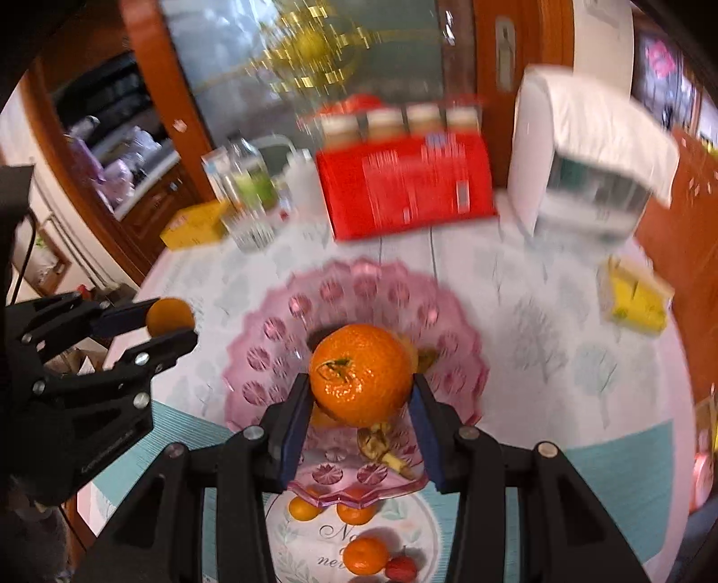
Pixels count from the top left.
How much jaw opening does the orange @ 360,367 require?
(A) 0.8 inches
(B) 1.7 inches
(B)
